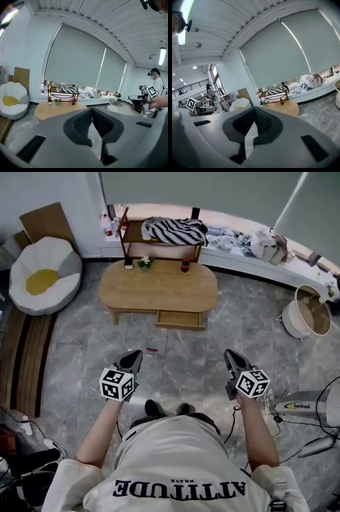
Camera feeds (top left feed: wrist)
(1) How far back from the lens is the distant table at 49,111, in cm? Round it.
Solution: Around 71 centimeters.
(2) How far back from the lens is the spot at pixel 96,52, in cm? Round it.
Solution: Around 153 centimeters.
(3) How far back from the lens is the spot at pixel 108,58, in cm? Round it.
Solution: Around 174 centimeters.
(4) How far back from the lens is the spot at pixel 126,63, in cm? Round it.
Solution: Around 215 centimeters.
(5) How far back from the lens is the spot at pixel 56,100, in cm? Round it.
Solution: Around 86 centimeters.
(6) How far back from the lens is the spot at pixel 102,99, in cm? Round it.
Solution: Around 195 centimeters.
